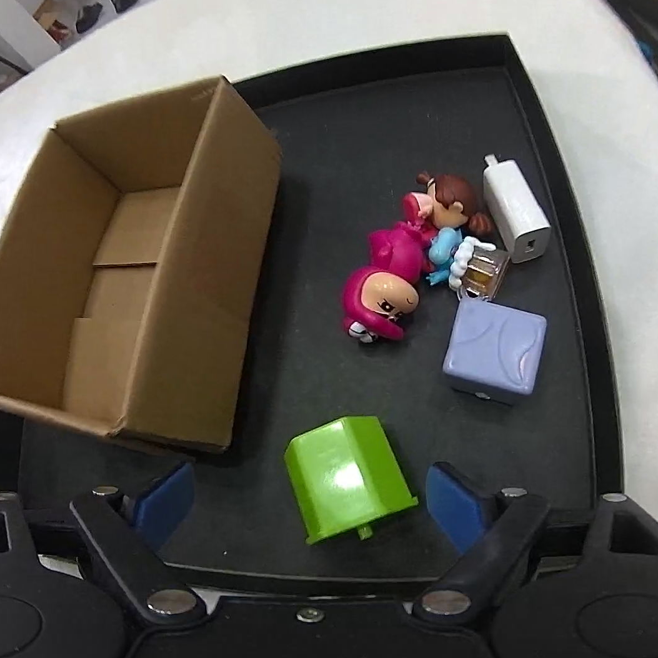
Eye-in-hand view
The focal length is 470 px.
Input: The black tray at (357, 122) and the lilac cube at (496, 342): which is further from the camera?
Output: black tray
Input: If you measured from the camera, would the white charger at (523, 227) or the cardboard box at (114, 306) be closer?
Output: white charger
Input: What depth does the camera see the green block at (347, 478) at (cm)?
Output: 18.7
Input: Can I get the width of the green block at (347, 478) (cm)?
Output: 4.7
